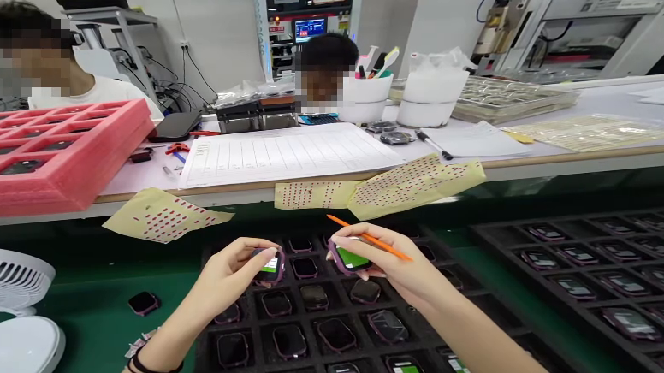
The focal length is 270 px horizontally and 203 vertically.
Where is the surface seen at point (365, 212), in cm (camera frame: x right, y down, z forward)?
(5.1, 5.7, 45.5)

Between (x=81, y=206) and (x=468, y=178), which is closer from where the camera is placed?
(x=81, y=206)

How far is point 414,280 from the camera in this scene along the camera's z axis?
0.859 ft

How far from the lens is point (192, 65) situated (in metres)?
2.702

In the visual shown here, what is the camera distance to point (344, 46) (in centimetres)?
91.6

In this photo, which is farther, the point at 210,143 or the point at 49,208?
the point at 210,143

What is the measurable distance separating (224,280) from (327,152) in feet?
0.930

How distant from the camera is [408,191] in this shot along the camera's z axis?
1.434 feet

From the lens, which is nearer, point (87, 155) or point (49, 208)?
point (49, 208)

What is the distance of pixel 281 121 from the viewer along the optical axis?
0.572m

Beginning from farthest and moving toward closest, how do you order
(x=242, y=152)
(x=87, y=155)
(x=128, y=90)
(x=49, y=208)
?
(x=128, y=90)
(x=242, y=152)
(x=87, y=155)
(x=49, y=208)

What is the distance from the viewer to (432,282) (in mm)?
264

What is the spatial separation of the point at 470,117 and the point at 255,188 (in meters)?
0.464

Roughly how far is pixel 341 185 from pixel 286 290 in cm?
23.2

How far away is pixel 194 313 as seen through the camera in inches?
8.41

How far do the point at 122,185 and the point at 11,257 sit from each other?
186mm

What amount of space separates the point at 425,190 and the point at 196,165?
34.0 cm

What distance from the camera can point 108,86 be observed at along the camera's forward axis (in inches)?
33.95

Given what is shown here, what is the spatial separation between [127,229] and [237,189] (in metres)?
0.199

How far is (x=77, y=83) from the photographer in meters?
0.814

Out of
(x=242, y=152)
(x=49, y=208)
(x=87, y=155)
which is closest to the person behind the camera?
(x=49, y=208)

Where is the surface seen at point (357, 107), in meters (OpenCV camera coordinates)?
(0.043, -0.195, 0.560)

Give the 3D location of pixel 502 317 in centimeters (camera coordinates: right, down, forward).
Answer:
(22.7, 23.8, 41.6)
